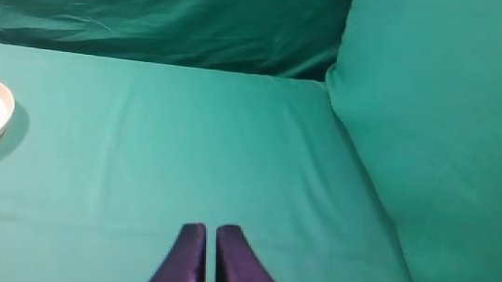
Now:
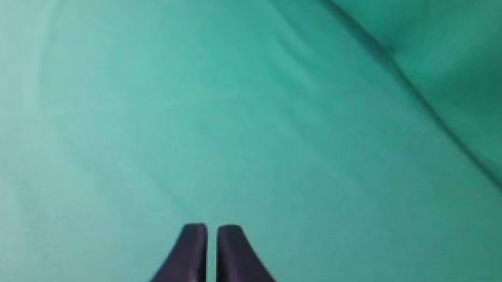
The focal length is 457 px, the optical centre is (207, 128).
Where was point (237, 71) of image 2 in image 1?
[264, 214]
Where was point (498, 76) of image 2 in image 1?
out of view
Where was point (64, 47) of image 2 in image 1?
[125, 157]
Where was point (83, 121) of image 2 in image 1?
[132, 242]
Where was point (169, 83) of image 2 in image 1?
[206, 216]
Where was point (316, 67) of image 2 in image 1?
[331, 224]
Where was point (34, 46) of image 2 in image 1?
[101, 151]
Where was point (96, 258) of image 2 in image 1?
out of view
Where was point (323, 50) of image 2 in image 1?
[340, 205]
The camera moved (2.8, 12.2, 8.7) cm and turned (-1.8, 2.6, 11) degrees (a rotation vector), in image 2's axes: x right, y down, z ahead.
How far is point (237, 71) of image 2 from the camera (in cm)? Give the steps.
In image 1: (264, 214)
Lens distortion: small
Corrected for the turn = (264, 214) rotated by (1.8, -2.6, -11) degrees = (257, 189)
Shift in y = 189 - 71 = 118 px
Pixels from centre = 189 - 128 = 61 px
Depth = (focal length * move down - pixels from centre * move ahead) / shift = (457 * 12.2 - 61 * 8.7) / 118 = (5575.4 - 530.7) / 118 = 5044.7 / 118 = 42.8 cm
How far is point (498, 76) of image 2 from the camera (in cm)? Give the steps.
In image 1: out of view, so can't triangulate
Depth ~ 29.0 cm
